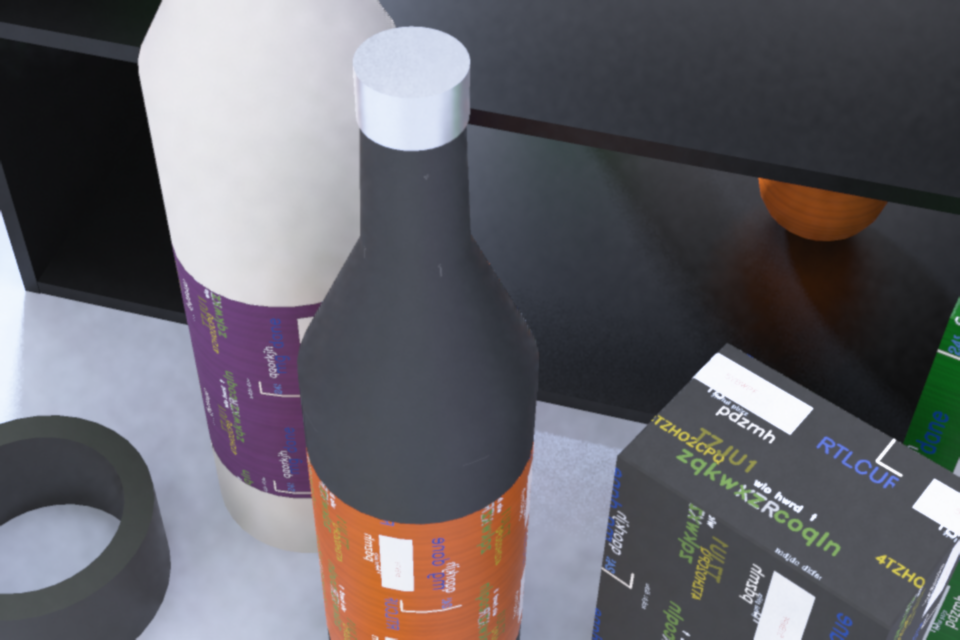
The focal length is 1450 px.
<question>How far would I have to move to get from the spot at (194, 390) to the bottle near (418, 377) in a straight line? (in centimeters)</question>
<answer>around 29.3 centimeters</answer>
<question>How far apart are the spot at (207, 417) and the spot at (785, 34) in real space, point to point? (in centimeters)</question>
<answer>around 28.8 centimeters</answer>
<question>Length of the straight line joining the spot at (600, 547) and the spot at (90, 288)? (in centimeters)</question>
<answer>around 28.6 centimeters</answer>
<question>Which sits in front relative to the camera, the spot at (785, 34) or the bottle near (418, 377)?</question>
<answer>the bottle near (418, 377)</answer>
<question>Where along the depth axis is the spot at (194, 390), counting from the camera? (in centimeters)</question>
<answer>around 68.6 centimeters</answer>
